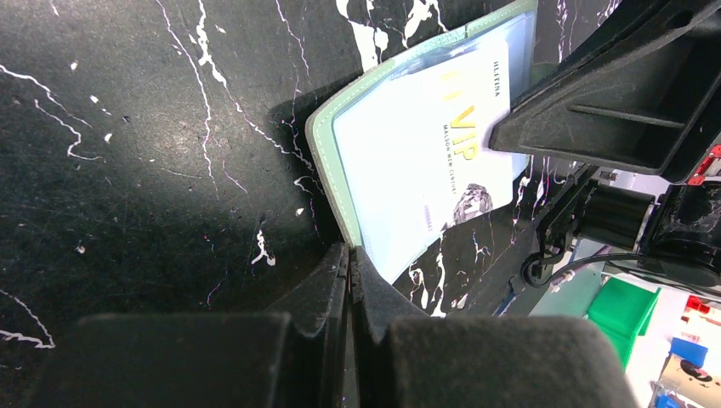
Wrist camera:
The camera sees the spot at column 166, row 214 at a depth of 10 centimetres.
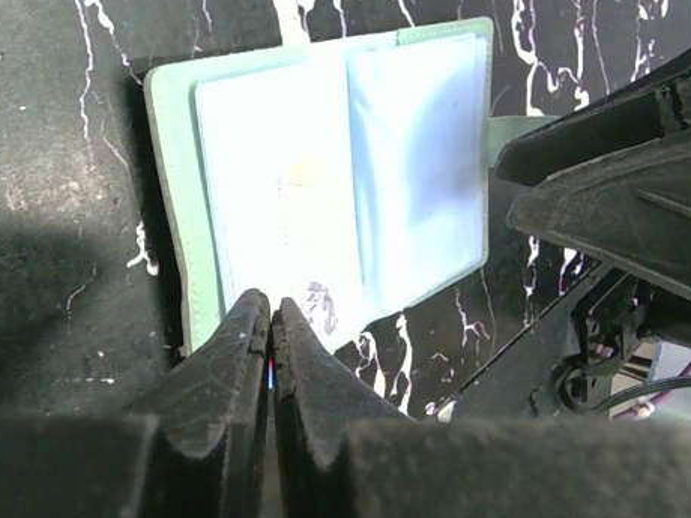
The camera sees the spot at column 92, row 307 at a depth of 16 centimetres.
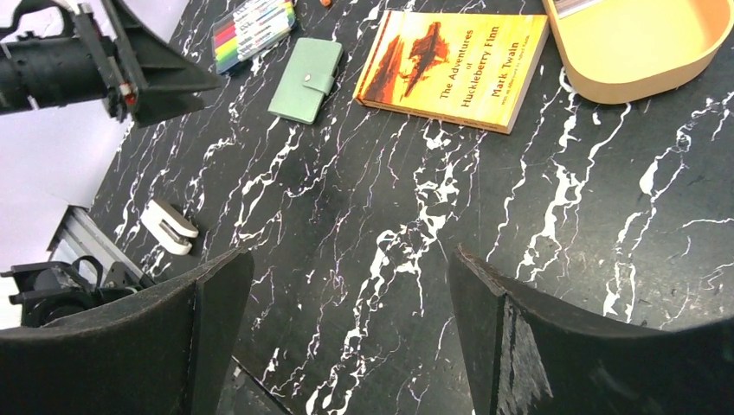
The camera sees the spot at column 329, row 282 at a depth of 40 centimetres.
